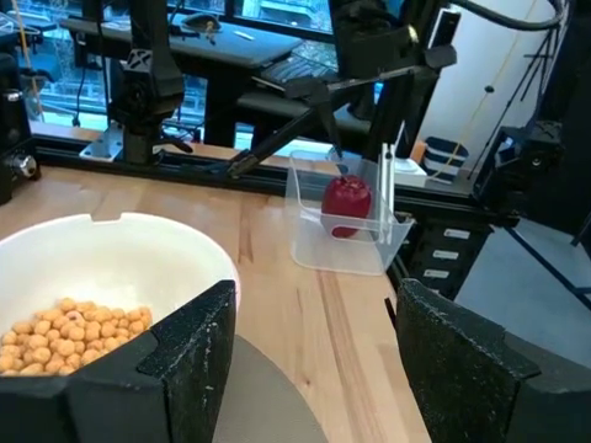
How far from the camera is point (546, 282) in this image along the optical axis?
228.6 cm

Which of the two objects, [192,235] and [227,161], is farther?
[227,161]

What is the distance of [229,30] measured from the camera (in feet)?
3.77

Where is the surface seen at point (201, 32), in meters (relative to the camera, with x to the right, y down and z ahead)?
(-0.234, -0.467, 0.973)

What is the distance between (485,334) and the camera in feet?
0.24

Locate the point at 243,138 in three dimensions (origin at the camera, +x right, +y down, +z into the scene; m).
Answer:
(-0.126, -0.197, 0.945)

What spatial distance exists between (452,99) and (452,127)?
23.5 centimetres

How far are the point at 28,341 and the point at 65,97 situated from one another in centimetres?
262.3

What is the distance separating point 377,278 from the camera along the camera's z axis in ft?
1.63

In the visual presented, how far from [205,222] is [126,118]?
20.0cm

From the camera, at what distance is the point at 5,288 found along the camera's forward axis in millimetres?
273

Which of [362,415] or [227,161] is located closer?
[362,415]

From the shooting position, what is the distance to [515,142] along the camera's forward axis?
2.094 feet

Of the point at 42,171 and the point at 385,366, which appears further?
the point at 42,171

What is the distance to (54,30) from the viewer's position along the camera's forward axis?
6.545 feet

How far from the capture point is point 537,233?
9.326ft

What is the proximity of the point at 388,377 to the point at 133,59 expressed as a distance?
1.661ft
